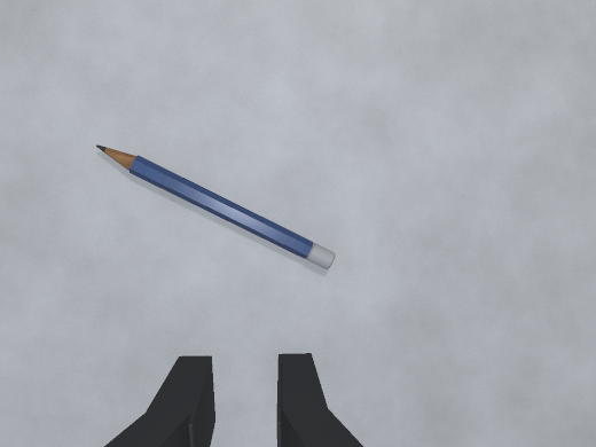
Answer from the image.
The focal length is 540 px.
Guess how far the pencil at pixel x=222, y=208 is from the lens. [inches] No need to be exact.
11 inches
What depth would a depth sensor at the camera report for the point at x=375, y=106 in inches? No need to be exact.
11 inches
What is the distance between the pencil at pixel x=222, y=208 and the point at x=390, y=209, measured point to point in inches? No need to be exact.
4 inches
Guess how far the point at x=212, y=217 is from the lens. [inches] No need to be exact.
11 inches
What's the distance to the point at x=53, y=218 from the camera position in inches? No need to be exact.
11 inches
